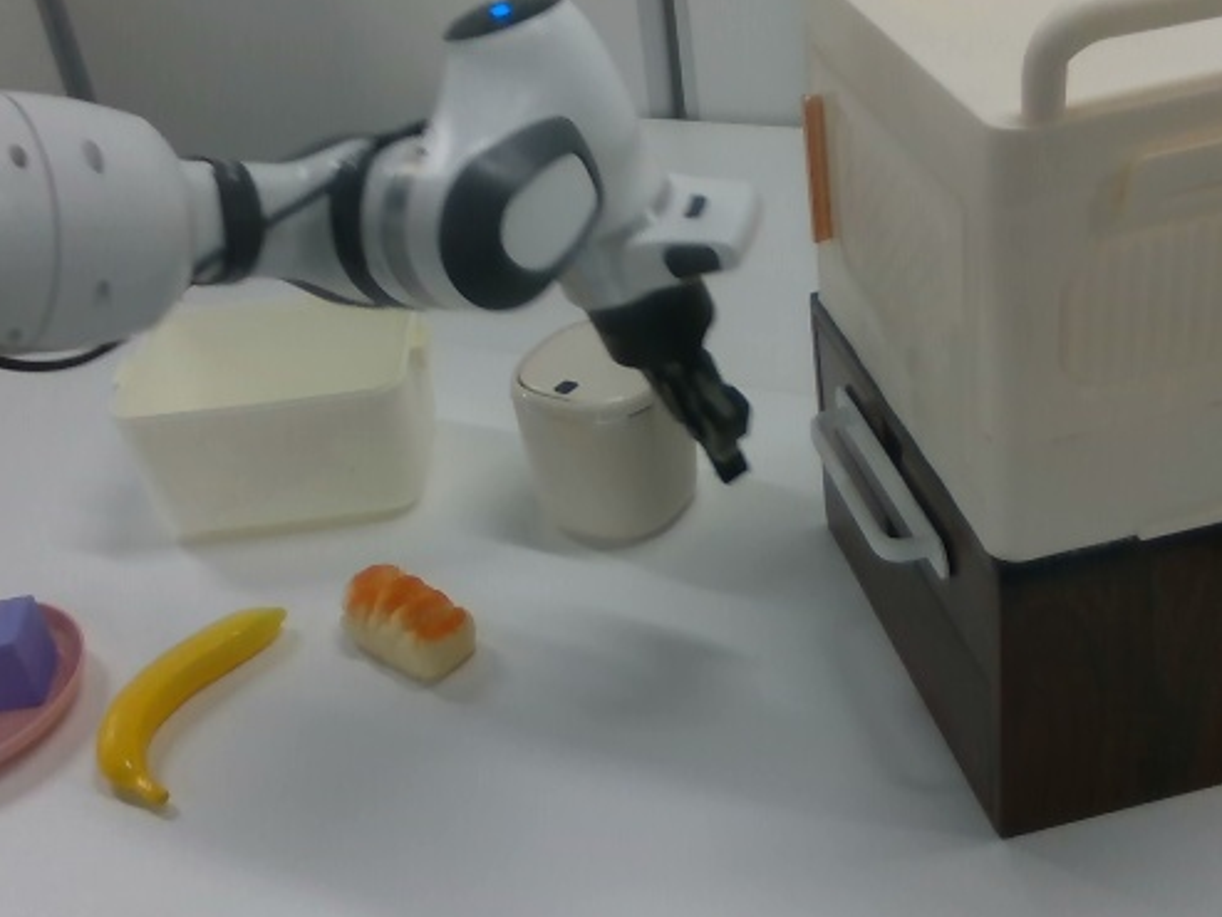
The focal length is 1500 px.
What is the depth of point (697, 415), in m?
0.970
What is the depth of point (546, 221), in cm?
78.3
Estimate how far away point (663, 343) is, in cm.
90.5
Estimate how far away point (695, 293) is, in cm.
90.6
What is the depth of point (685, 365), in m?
0.917
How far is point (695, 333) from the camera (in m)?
0.911
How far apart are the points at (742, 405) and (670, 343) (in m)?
0.059
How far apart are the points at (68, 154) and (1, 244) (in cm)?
4.7
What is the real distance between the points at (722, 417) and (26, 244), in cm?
44.9
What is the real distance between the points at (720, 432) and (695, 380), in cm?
3.6
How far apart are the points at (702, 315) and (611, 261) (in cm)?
8.0
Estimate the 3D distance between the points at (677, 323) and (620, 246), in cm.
7.0
